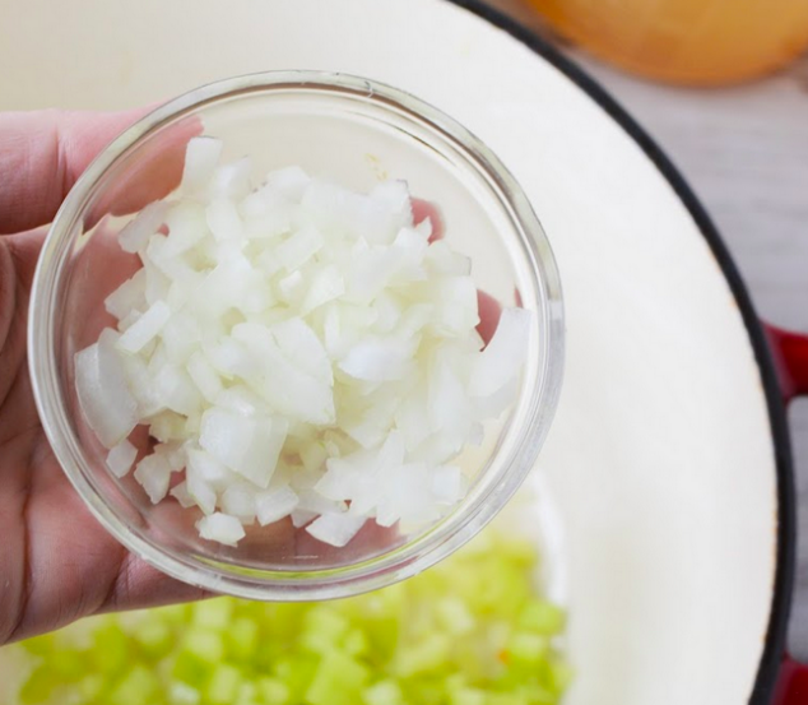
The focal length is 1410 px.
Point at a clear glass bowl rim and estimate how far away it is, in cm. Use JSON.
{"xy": [326, 576], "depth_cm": 23.3}
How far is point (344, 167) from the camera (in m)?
0.27
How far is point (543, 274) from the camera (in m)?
0.24
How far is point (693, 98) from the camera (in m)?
0.33
